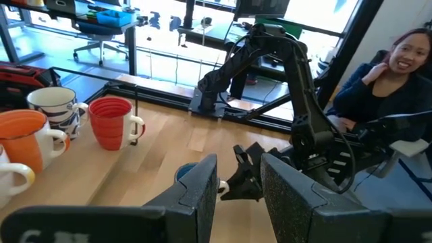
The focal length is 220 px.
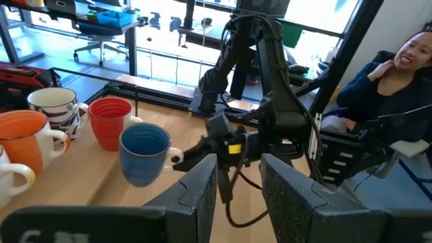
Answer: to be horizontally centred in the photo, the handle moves right.
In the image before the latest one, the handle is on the left.
